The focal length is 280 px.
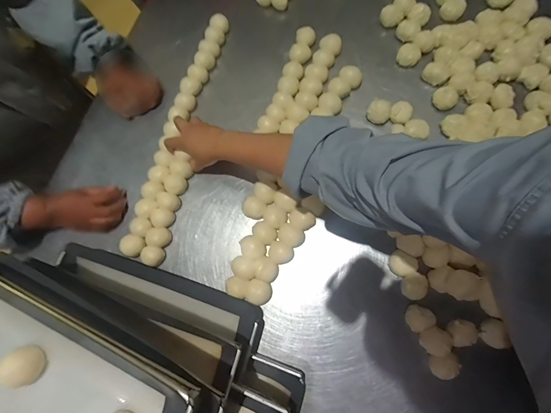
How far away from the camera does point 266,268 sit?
0.491 metres

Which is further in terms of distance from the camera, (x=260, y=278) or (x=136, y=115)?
(x=136, y=115)

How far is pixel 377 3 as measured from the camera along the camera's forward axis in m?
0.615

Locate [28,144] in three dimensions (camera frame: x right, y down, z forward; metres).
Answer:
(-0.508, -0.128, 0.583)

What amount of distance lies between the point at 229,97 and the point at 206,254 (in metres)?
0.351

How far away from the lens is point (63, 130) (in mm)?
632

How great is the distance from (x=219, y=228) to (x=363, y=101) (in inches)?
15.18

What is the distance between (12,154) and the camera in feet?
1.883

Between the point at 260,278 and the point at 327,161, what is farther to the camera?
the point at 260,278

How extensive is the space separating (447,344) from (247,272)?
1.071ft

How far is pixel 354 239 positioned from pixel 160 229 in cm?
36.4

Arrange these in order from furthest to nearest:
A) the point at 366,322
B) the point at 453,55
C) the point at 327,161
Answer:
the point at 453,55, the point at 366,322, the point at 327,161

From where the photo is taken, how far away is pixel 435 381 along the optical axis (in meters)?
0.446

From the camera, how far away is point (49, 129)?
60.4cm

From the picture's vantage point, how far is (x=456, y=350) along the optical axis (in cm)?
44.1

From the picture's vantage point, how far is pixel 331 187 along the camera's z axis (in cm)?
34.7

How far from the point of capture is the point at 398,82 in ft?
1.850

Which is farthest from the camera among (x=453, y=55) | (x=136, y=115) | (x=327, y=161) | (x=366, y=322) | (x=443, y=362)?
(x=136, y=115)

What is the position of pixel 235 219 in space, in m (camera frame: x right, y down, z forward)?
(-0.077, 0.025, 0.547)

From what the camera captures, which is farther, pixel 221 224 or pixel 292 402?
pixel 221 224

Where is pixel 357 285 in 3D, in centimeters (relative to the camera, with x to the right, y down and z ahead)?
(14.2, 13.8, 49.4)

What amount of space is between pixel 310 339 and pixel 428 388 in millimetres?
193

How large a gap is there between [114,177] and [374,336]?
0.596m
